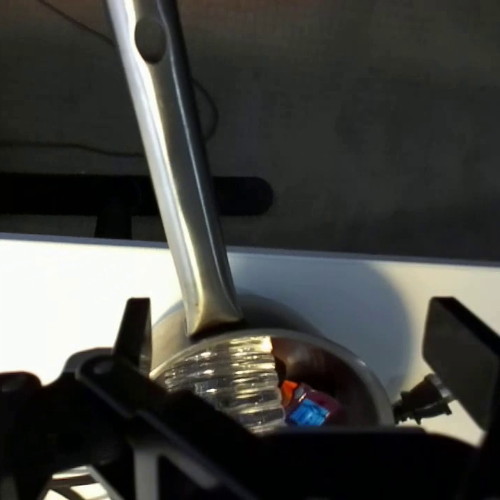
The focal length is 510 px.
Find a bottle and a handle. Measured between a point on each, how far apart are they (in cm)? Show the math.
Bottle: pixel (226, 372), depth ≈ 27.7 cm
Handle: pixel (146, 23), depth ≈ 17.4 cm
Offset in the image plane ≈ 14.8 cm
Depth offset = 27.7 - 17.4 = 10.3 cm
Total distance = √(offset in the image plane² + depth offset²) = √(14.8² + 10.3²) = 18.0 cm
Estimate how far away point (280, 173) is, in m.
1.079
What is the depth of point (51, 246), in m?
0.300
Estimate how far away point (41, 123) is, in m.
0.990
